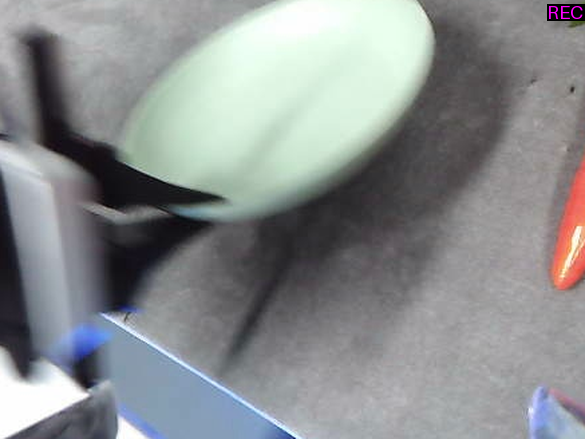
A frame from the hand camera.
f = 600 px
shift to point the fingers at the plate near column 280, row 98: Left: 1.3 inches, up: 1.8 inches
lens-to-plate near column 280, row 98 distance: 16.0 inches
